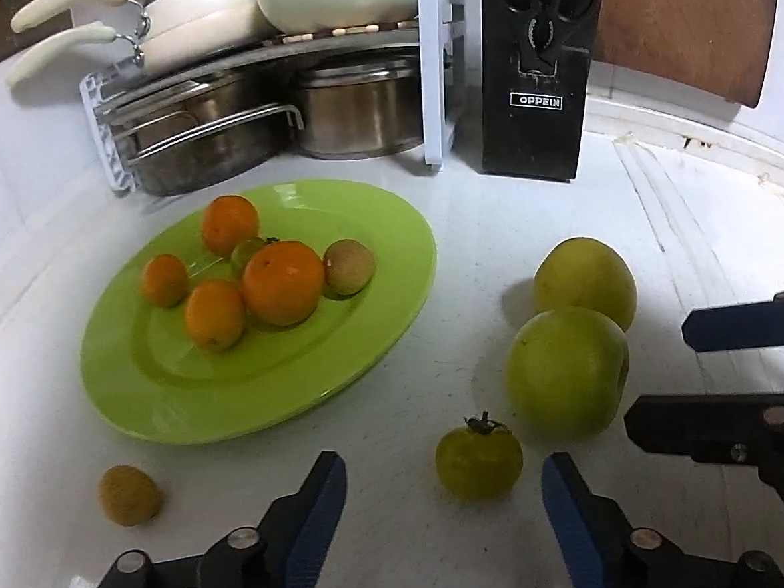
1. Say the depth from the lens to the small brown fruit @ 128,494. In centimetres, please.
Measured from the camera, the small brown fruit @ 128,494 is 11.8 cm away.
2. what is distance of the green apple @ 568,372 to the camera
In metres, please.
Along the camera's viewing axis, the green apple @ 568,372 is 0.131 m out.
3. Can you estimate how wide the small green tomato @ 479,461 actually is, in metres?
A grasp on the small green tomato @ 479,461 requires a jaw opening of about 0.029 m.
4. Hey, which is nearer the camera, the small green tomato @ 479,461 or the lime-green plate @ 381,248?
In this photo, of the small green tomato @ 479,461 and the lime-green plate @ 381,248, the one closer to the camera is the small green tomato.
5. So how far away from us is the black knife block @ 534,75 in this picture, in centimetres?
Looking through the camera, the black knife block @ 534,75 is about 26.0 cm away.
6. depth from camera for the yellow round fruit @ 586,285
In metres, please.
Seen from the camera, the yellow round fruit @ 586,285 lies at a depth of 0.162 m.
